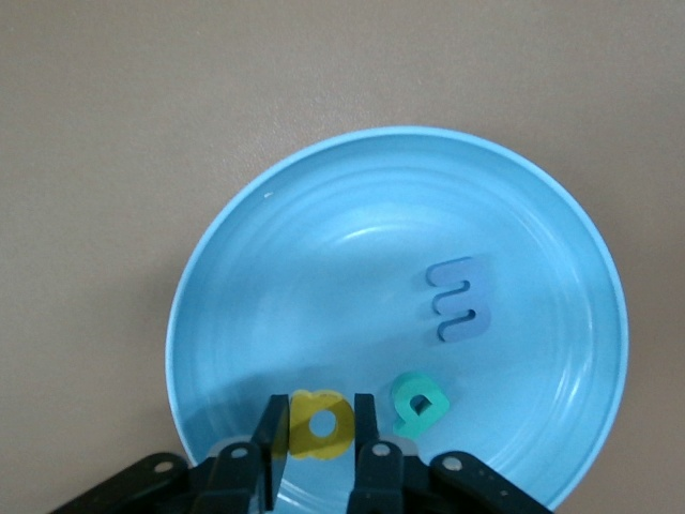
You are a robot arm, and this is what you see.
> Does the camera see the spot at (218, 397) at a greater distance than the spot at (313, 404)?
yes
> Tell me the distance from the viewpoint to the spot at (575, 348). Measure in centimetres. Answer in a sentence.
As far as I can tell, the spot at (575, 348) is 19.1 centimetres from the camera.
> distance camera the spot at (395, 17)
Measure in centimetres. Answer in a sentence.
Seen from the camera, the spot at (395, 17) lies at a depth of 18.2 centimetres.
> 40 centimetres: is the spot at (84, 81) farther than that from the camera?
no
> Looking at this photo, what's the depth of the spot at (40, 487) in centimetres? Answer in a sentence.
The range from the camera to the spot at (40, 487) is 19.6 centimetres.
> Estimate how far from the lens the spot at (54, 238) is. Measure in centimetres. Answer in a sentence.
The distance between the lens and the spot at (54, 238) is 18.3 centimetres.
